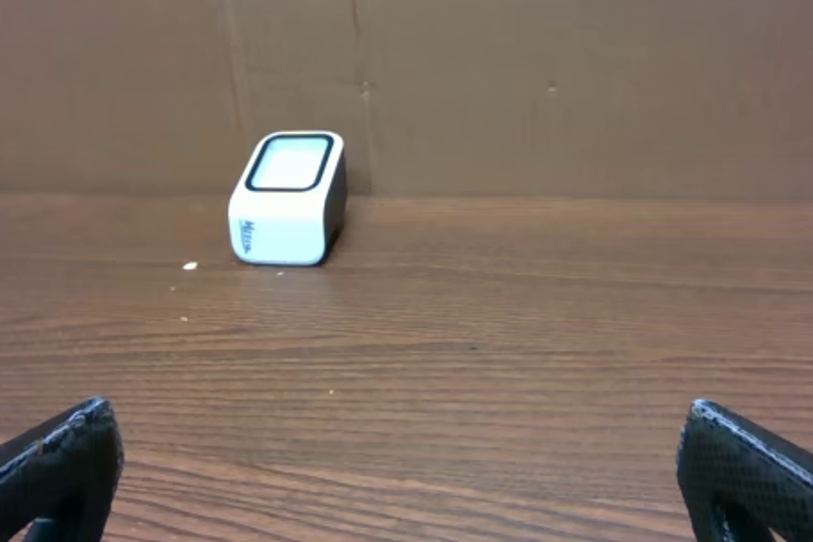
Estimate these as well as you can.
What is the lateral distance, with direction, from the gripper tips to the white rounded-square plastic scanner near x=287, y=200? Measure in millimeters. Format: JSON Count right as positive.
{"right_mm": -99}
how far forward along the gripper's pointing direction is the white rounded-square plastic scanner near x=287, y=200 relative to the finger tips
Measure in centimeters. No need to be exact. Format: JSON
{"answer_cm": 40}
